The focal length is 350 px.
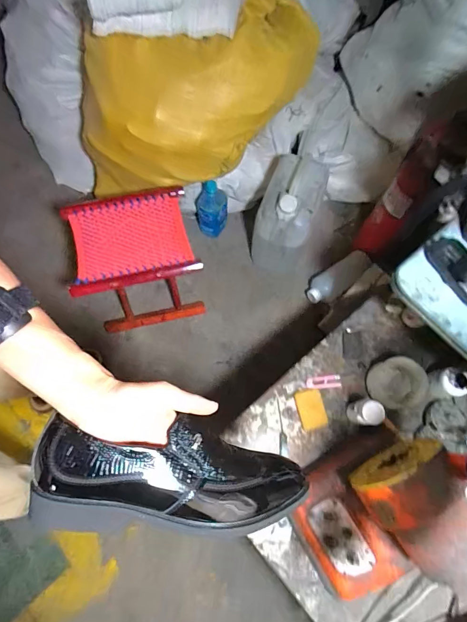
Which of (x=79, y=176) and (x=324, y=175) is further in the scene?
(x=79, y=176)

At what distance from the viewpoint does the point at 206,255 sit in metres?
1.173

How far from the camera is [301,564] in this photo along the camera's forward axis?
562 millimetres

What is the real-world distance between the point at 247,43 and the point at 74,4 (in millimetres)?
533

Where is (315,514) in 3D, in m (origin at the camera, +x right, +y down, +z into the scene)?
(0.129, 0.324, 0.540)

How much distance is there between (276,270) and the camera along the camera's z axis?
114.1 centimetres

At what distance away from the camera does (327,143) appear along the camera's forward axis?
1.191 metres

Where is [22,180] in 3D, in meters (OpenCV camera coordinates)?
(-0.817, -0.499, 1.372)

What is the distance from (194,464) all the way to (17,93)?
1.348m

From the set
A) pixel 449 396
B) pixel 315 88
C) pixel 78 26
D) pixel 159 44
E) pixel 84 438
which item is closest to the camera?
pixel 84 438

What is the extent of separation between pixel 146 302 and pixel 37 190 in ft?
2.198

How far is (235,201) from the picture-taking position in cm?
114.7

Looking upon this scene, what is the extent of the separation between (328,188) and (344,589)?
106.2cm

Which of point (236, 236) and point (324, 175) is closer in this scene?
point (324, 175)

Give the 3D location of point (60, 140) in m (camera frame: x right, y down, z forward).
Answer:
(-0.565, -0.552, 1.169)

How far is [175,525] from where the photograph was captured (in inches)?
11.51

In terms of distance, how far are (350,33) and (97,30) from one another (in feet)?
2.573

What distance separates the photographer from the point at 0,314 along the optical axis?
10.61 inches

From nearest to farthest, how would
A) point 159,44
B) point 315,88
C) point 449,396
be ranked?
point 449,396
point 159,44
point 315,88

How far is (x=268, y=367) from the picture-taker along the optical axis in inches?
42.14

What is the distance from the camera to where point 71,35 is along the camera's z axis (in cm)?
100.5

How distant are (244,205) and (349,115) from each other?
0.425 metres

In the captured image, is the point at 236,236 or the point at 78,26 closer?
the point at 78,26
